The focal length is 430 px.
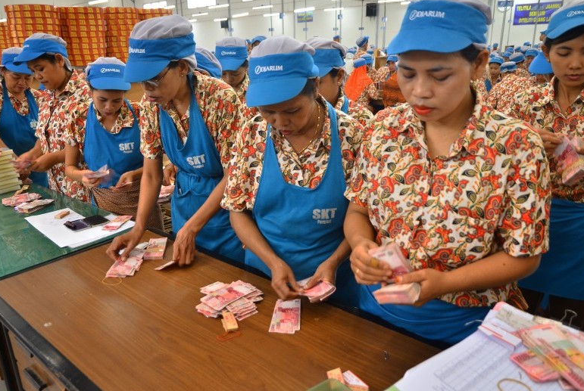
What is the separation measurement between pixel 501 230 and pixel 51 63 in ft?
10.7

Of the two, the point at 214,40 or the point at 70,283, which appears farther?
the point at 214,40

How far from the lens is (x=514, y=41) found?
19.5m

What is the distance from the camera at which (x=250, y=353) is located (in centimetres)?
135

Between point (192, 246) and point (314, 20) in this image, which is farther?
point (314, 20)

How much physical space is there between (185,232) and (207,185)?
42 cm

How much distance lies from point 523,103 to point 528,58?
776 cm

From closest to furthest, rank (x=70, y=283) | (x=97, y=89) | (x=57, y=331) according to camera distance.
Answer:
(x=57, y=331) < (x=70, y=283) < (x=97, y=89)

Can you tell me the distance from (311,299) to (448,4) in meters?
1.03

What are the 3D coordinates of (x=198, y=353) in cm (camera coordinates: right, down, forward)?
(-30, 50, 136)

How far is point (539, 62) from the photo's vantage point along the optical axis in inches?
141

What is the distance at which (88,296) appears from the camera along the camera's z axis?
172cm

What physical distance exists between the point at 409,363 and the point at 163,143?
1702 millimetres

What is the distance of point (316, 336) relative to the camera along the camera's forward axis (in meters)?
1.42

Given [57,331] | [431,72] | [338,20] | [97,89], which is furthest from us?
[338,20]

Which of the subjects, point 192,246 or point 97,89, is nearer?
point 192,246

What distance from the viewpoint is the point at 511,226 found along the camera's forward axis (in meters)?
1.24

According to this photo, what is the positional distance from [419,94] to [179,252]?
126 centimetres

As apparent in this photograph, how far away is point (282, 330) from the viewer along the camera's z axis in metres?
1.46

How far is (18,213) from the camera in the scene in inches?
109

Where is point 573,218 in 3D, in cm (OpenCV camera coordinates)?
(147, 12, 225)

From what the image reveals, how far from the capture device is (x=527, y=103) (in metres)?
2.34

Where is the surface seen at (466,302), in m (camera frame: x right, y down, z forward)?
(0.57, 0.35, 1.41)
